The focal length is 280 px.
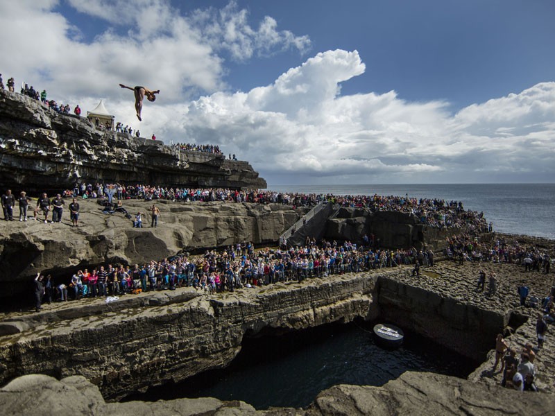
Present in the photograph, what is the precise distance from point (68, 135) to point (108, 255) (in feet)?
32.9

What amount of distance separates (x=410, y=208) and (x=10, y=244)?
29526mm

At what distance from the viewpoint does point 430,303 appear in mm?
17031

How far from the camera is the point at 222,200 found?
26.5 meters

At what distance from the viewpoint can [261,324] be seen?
15.1 metres

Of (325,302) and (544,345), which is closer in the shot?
(544,345)

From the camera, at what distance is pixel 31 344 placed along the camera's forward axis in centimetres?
1065

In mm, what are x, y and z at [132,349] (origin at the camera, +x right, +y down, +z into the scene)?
(-6319, 6198, 12180)

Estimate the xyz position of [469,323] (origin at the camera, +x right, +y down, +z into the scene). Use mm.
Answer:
(10562, 6360, 15352)

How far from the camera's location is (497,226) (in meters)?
56.8

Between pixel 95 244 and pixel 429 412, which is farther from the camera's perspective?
pixel 95 244

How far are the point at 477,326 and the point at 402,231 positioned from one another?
11473 millimetres

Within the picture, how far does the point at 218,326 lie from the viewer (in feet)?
45.5

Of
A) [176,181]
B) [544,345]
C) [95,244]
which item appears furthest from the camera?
[176,181]

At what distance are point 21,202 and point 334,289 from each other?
1721 cm

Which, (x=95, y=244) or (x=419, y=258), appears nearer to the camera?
(x=95, y=244)

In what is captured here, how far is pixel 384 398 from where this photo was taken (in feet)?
16.9

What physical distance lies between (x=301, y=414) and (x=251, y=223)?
19.6 m

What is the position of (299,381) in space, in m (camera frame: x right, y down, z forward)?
(1.06, 8.45, 13.55)

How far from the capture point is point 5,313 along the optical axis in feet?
39.7

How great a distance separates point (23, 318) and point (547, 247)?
49.8 m

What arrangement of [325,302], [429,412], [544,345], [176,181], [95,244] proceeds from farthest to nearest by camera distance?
[176,181] > [325,302] > [95,244] > [544,345] > [429,412]

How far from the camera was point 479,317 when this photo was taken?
14922mm
